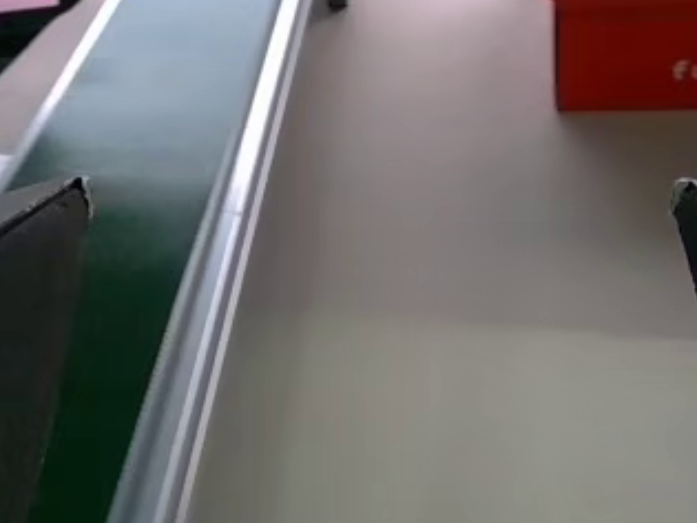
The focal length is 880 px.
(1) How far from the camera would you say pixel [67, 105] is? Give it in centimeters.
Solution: 33 cm
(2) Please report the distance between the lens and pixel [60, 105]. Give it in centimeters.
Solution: 33 cm
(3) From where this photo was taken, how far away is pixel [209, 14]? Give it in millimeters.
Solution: 361 mm
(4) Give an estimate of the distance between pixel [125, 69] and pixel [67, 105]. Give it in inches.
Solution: 1 in
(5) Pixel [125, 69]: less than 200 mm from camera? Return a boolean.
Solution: false
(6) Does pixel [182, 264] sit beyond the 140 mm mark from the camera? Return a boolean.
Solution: true
